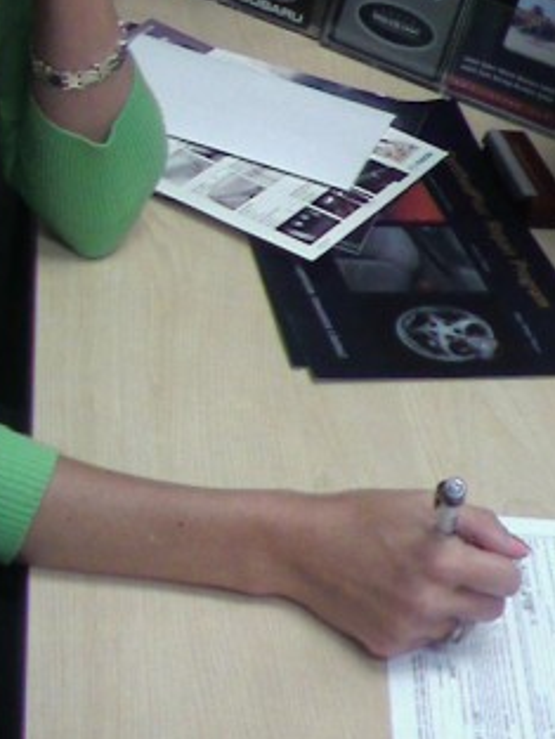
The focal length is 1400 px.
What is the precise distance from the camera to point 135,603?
83 cm

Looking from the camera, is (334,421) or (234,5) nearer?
(334,421)

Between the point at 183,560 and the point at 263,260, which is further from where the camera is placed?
the point at 263,260

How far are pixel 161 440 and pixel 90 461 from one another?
0.05 m

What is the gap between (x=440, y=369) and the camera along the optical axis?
1020mm

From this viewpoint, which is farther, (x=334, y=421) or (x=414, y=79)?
(x=414, y=79)

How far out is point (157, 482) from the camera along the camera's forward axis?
0.87 m

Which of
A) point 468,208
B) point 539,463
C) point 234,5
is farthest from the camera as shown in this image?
point 234,5

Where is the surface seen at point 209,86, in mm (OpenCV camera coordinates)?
(-63, -259, 1276)

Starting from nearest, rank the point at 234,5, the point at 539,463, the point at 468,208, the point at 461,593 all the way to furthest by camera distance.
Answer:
1. the point at 461,593
2. the point at 539,463
3. the point at 468,208
4. the point at 234,5

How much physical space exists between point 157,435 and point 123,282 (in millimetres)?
170

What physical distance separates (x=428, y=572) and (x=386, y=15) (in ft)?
2.34

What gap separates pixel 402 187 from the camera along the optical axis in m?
1.19

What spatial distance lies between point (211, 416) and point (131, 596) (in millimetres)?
164

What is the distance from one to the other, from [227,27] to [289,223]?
36 centimetres

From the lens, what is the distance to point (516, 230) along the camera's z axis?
1172 millimetres

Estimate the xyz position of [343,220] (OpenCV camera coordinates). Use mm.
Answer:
(54, -121, 1132)

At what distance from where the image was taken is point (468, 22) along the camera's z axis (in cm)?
131

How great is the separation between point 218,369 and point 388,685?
0.28 metres

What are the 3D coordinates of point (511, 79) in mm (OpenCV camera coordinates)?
(223, -277, 1317)

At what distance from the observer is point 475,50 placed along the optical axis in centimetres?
132

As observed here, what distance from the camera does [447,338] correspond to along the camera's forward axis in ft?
3.44

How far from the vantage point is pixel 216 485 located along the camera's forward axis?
0.91 metres
